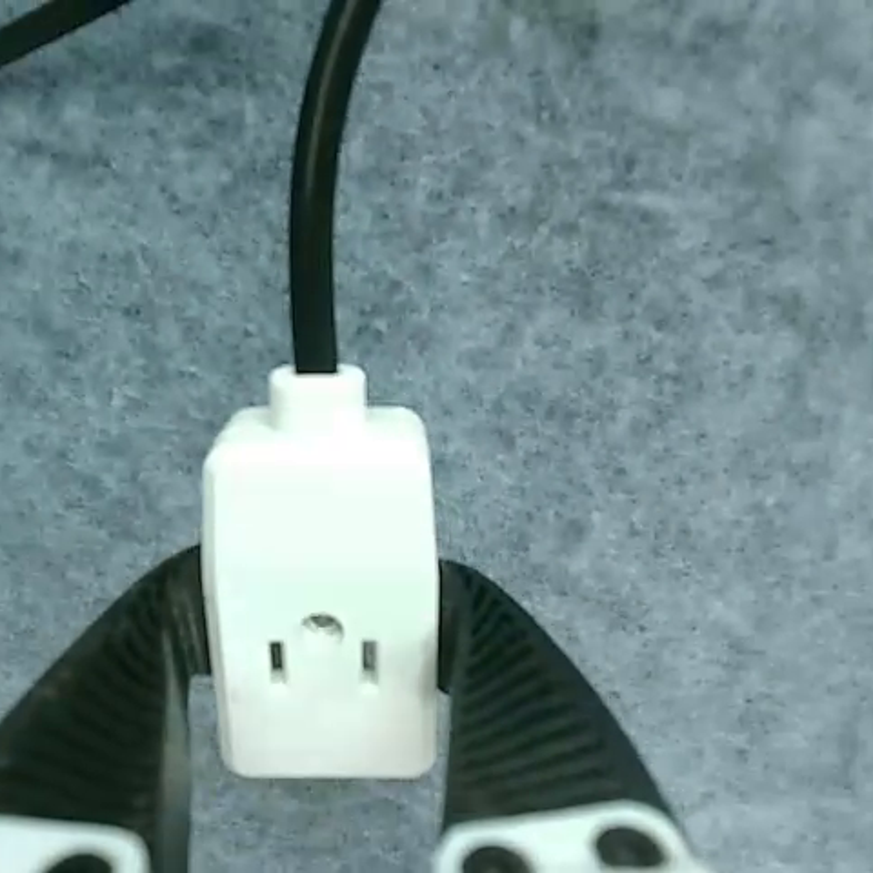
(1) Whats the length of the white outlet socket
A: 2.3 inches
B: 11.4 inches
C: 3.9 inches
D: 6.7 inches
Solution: A
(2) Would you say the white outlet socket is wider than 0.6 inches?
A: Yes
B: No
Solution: A
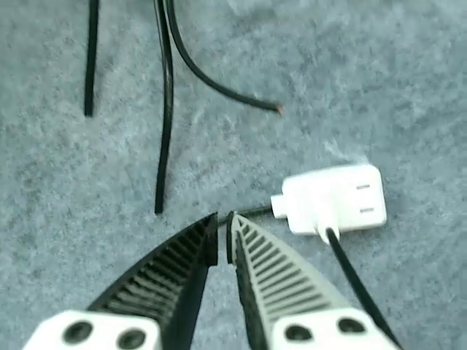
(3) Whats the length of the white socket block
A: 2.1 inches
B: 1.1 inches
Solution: A
